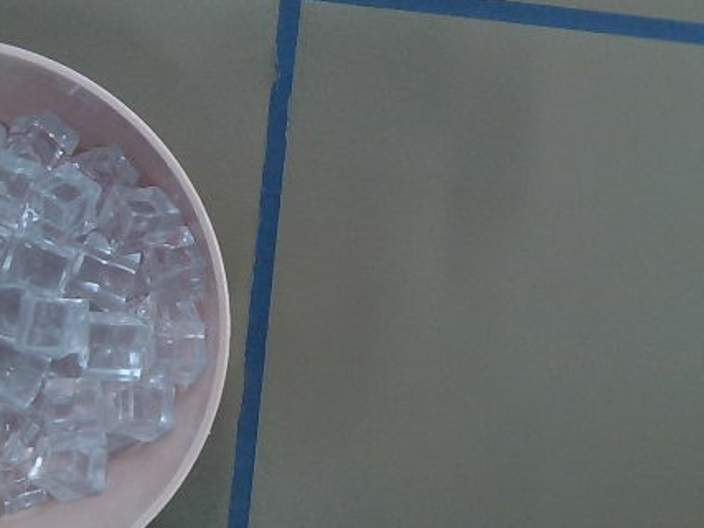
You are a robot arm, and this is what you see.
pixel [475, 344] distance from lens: 379 mm
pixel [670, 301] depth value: 388 mm
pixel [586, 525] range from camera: 385 mm
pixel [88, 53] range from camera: 359 mm
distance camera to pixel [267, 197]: 368 mm
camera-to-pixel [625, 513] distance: 387 mm
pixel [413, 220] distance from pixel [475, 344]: 68 mm
